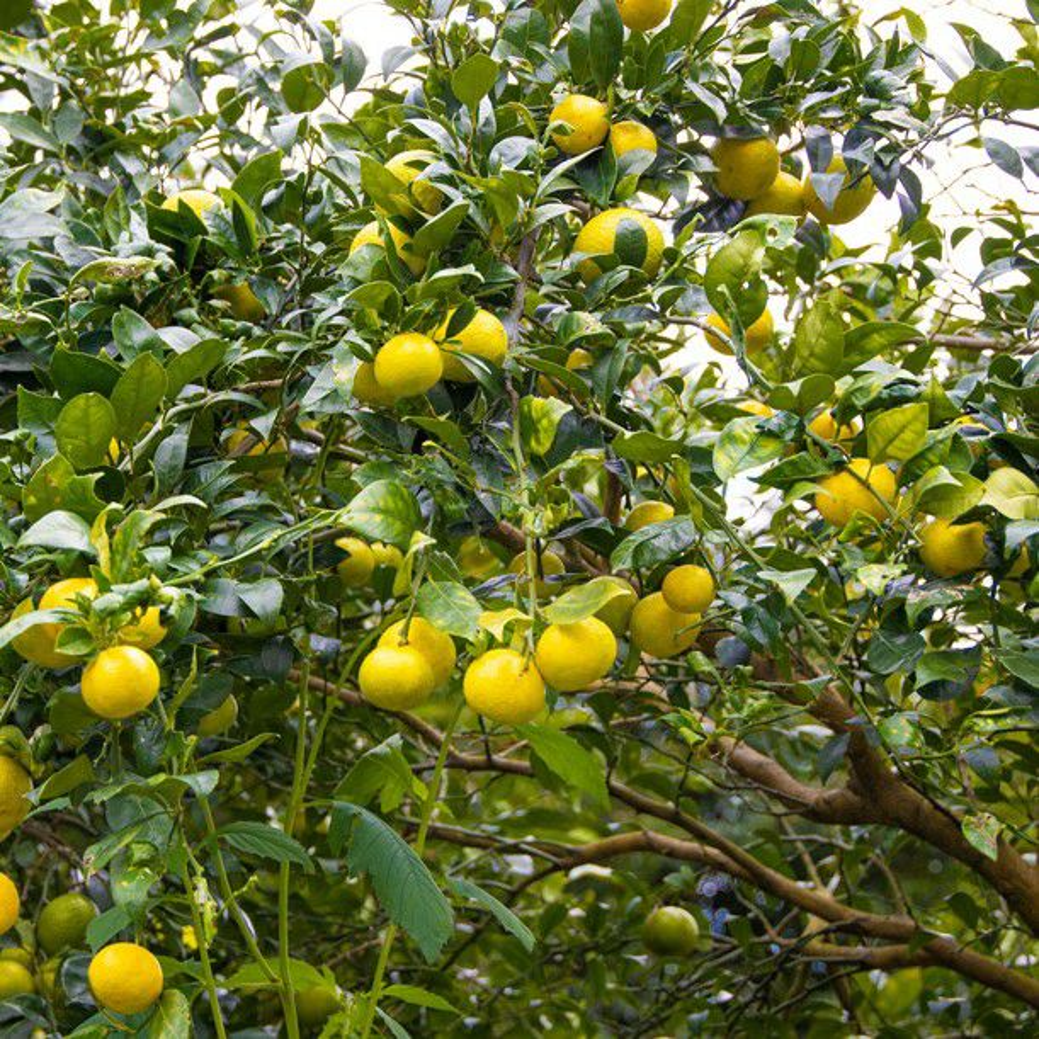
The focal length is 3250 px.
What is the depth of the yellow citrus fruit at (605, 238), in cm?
288.1
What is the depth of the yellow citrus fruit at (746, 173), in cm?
305.0
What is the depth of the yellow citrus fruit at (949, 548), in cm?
283.2
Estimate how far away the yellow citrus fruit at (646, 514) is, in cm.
294.3
